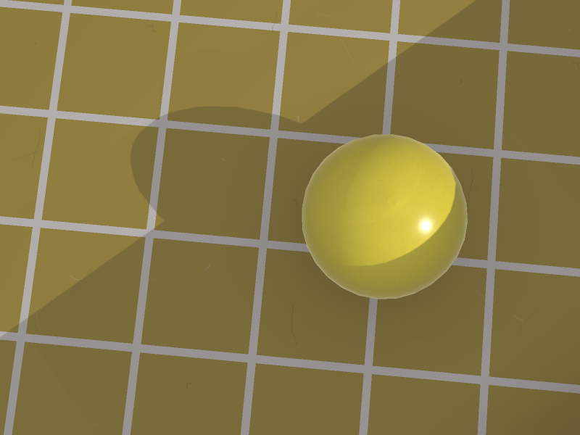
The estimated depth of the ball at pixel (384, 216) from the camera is 29.6 cm.
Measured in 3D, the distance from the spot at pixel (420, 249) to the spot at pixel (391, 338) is 5.8 cm.
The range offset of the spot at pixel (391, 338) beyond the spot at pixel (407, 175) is 4.6 cm.
